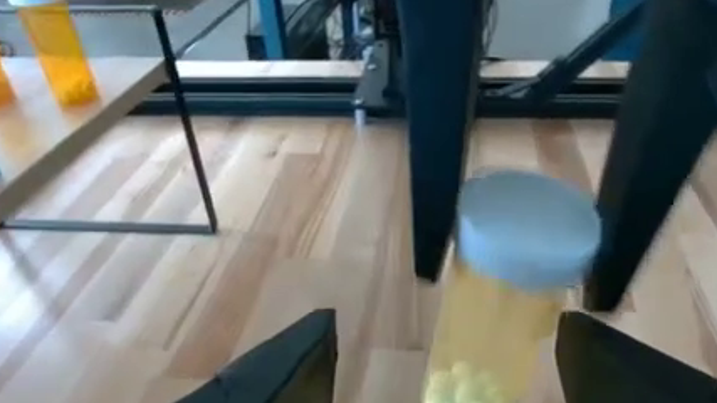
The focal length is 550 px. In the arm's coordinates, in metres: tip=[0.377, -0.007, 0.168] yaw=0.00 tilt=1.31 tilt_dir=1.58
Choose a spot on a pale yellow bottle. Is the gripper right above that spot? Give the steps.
Pale yellow bottle: at (502, 321)
Spot straight below the gripper: (458, 337)
Error right in the image ≈ 0.008 m
Error up in the image ≈ -0.001 m
Image right, in the arm's axes = (cos(yaw), sin(yaw)) = (cos(0.00), sin(0.00)) = (1.000, 0.000)
Image up, in the arm's axes = (-sin(yaw), cos(yaw)) = (0.000, 1.000)
Move = error right · image right + error up · image up = 0.008 · (1.000, 0.000) + (-0.001) · (0.000, 1.000) = (0.008, -0.001) m
Goal = tip + move = (0.377, -0.007) + (0.008, -0.001) = (0.385, -0.008) m
Distance to move = √(0.008² + (-0.001)²) = 0.008 m
Lined up (within 0.02 m)? 0.008 < 0.02, so yes
